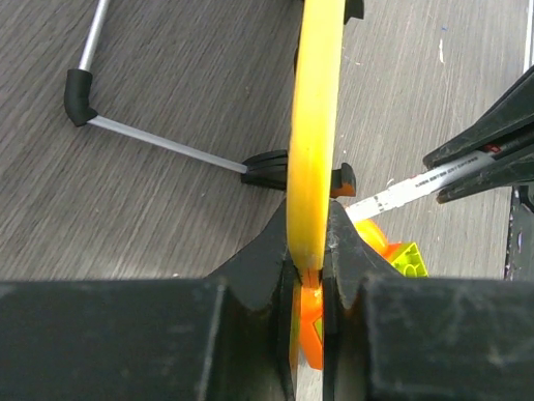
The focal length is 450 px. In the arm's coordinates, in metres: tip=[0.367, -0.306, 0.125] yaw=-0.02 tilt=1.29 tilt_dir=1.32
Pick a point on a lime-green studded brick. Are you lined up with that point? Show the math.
Lime-green studded brick: pixel (406, 250)
Spot straight below the gripper: (180, 244)
Offset right in the image: about 0.142 m
Offset up in the image: about 0.005 m
Image right, in the arm's axes = (cos(yaw), sin(yaw)) = (cos(-0.02), sin(-0.02)) = (1.000, -0.020)
Image up, in the arm's axes = (-sin(yaw), cos(yaw)) = (0.020, 1.000)
Move = offset right * image right + offset up * image up = 0.142 * (1.000, -0.020) + 0.005 * (0.020, 1.000) = (0.142, 0.002) m
New position = tip + move = (0.367, -0.306) + (0.142, 0.002) = (0.509, -0.304) m
Length of the move = sqrt(0.142^2 + 0.002^2) = 0.142 m
Lined up (within 0.02 m)? 0.142 >= 0.02, so no
